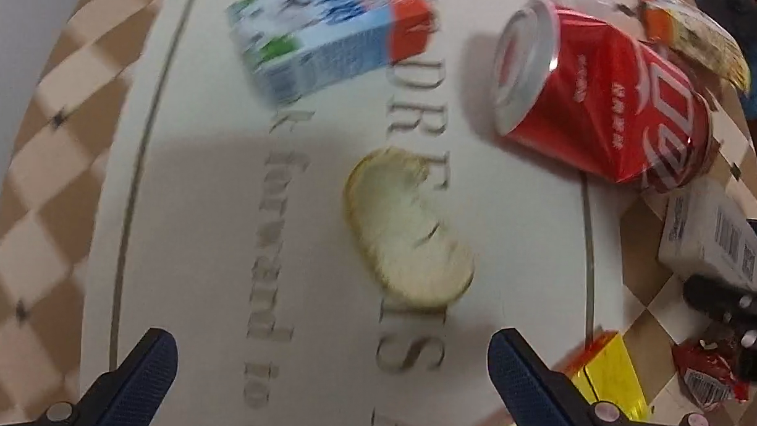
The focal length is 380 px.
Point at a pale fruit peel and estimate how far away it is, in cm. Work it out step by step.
Position in the image: (406, 228)
Opposite edges: (367, 155), (444, 308)
Apparent size = sqrt((444 - 367)**2 + (308 - 155)**2) = 171 px
True size ~ 7.2 cm
Distance = focal length * true size / apparent size = 380 * 7.2 / 171 = 16.0 cm
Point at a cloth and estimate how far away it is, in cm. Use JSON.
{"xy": [205, 203], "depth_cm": 16.4}
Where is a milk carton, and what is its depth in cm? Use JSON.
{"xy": [335, 30], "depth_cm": 14.7}
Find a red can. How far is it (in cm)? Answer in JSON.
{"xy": [607, 98], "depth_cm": 11.8}
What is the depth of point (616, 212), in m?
0.152
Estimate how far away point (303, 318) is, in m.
0.150
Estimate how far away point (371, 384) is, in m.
0.142
